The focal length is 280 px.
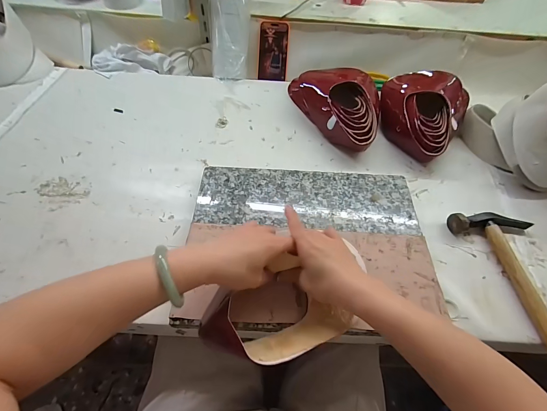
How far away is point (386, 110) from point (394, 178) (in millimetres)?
180

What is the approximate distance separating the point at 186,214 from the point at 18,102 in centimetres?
53.1

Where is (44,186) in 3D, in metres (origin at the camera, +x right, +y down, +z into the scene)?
(-0.427, -0.035, 0.513)

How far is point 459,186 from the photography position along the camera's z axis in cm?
54.1

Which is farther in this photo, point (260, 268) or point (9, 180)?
point (9, 180)

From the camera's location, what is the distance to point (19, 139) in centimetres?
57.1

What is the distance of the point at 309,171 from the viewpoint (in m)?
0.521

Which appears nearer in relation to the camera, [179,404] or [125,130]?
[179,404]

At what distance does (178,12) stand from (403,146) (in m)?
0.634

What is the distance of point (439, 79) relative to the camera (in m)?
0.589

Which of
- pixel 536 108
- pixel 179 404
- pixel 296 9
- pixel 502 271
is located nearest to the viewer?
pixel 179 404

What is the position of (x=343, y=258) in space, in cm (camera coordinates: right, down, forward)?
(8.9, 6.6, 34.9)

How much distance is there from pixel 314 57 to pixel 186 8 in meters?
0.352

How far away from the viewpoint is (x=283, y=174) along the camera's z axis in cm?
51.6

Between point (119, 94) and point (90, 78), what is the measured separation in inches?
4.35

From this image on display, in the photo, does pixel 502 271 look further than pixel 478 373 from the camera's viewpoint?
Yes

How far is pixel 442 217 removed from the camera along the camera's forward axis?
0.502m

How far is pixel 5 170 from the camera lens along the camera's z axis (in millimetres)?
523

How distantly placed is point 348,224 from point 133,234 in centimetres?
36.0

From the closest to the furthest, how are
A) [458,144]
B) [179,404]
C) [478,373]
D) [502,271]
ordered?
1. [478,373]
2. [179,404]
3. [502,271]
4. [458,144]

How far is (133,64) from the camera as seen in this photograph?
73.5cm

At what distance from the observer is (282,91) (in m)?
0.704

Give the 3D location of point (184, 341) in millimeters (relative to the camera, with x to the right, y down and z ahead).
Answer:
(-143, 219, 444)
